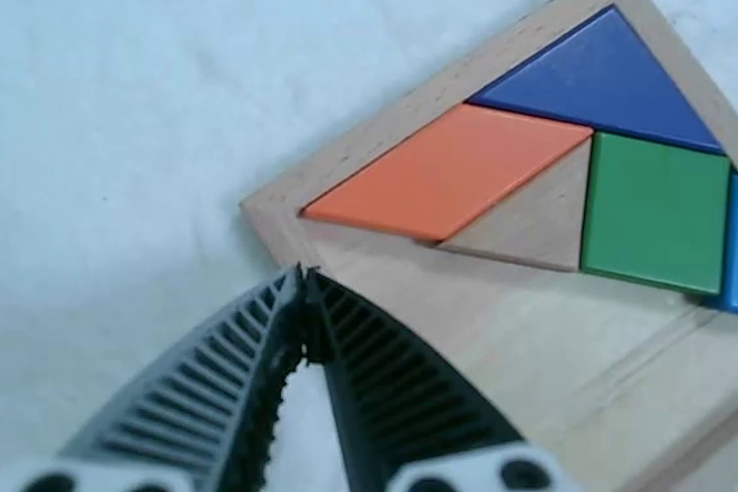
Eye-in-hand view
The estimated depth of the dark blue triangle at (603, 79) from the camera is 0.149 m.
The estimated depth of the green square at (655, 210) from the camera is 0.143 m.
The physical width of the green square at (655, 210) comes out to 0.034 m.
